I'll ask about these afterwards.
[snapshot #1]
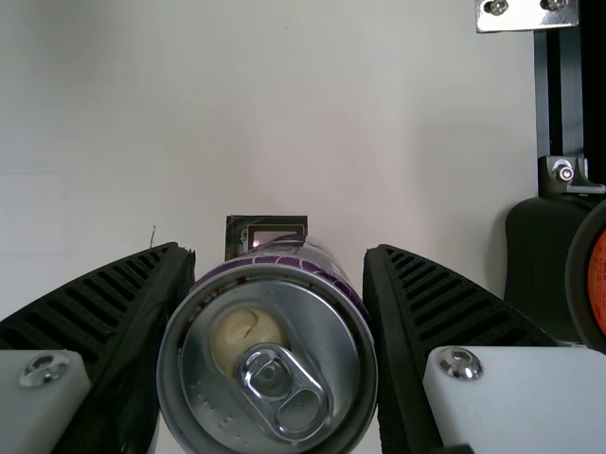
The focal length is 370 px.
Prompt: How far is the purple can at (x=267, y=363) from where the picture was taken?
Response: Approximately 0.092 meters.

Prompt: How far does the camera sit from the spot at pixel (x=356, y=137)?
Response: Approximately 0.265 meters.

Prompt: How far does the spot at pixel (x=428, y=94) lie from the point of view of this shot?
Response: Approximately 0.263 meters.

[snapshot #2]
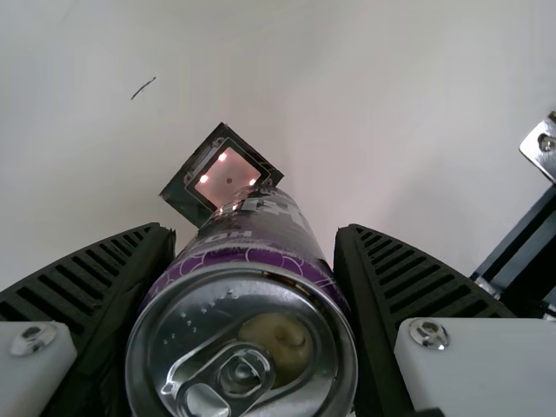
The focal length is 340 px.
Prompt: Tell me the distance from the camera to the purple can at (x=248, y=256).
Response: Approximately 0.085 meters.

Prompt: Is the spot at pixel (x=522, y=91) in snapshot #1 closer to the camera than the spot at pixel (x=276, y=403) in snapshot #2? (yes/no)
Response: No.

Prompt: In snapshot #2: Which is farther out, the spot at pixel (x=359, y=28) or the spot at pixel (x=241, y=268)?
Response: The spot at pixel (x=359, y=28).

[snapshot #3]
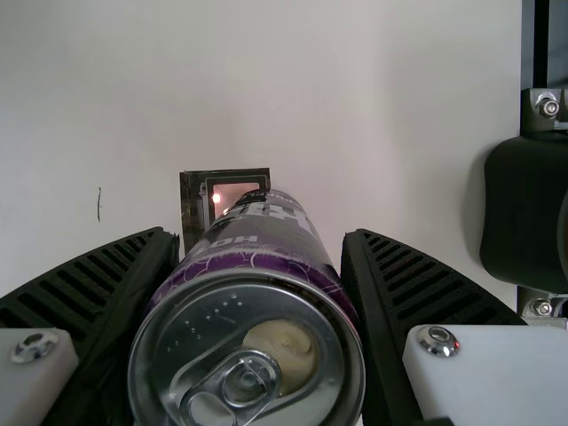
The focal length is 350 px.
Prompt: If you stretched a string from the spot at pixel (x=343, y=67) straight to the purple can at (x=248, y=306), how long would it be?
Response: Approximately 0.181 meters.

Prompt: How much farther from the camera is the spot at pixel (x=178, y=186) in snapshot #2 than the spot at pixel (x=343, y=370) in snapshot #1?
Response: 0.150 meters.

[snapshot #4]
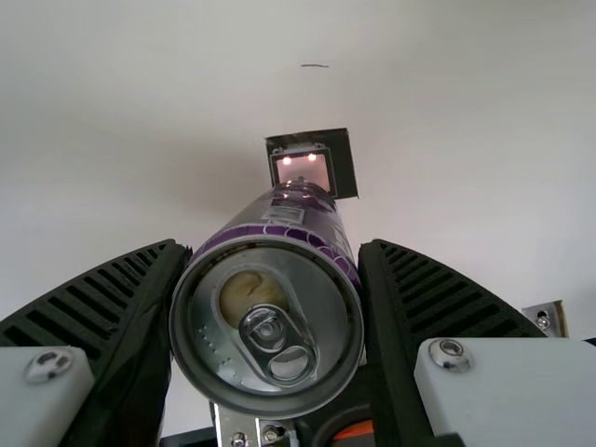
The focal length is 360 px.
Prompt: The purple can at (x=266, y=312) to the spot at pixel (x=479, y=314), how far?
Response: Approximately 0.053 meters.

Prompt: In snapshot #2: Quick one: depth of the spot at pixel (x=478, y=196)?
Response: Approximately 0.257 meters.

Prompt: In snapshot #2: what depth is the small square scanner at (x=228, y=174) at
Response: Approximately 0.245 meters.

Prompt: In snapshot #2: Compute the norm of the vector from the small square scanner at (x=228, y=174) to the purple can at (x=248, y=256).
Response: Approximately 0.166 meters.

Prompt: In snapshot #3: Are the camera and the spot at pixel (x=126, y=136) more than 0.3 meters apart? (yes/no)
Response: No.

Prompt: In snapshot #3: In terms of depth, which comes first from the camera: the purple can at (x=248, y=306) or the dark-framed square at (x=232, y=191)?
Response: The purple can.

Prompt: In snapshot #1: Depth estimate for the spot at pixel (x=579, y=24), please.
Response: Approximately 0.263 meters.

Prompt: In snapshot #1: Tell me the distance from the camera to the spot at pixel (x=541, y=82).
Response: Approximately 0.263 meters.

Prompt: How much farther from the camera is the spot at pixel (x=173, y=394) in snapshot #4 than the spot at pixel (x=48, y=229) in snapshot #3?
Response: 0.055 meters.

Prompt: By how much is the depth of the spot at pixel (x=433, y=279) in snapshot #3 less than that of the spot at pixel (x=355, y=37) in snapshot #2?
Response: 0.146 meters.

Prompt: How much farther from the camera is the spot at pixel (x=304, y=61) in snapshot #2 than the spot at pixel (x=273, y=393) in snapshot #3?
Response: 0.156 meters.

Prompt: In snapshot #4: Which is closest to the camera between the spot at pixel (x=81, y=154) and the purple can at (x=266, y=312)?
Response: The purple can at (x=266, y=312).

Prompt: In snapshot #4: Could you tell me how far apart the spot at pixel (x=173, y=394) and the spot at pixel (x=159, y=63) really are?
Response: Approximately 0.268 meters.

